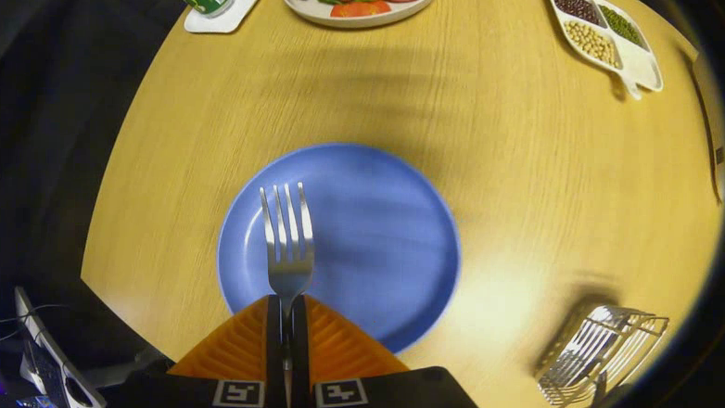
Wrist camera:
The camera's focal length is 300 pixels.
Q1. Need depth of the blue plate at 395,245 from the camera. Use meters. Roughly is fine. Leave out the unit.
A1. 0.24

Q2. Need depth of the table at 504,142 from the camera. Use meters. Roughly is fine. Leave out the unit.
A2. 0.24

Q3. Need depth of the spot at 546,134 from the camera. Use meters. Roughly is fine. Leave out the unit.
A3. 0.23

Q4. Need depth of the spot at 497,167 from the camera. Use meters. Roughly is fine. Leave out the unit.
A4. 0.24

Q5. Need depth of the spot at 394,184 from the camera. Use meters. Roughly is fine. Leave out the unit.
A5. 0.25

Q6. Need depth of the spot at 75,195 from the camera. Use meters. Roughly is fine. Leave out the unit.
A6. 0.55

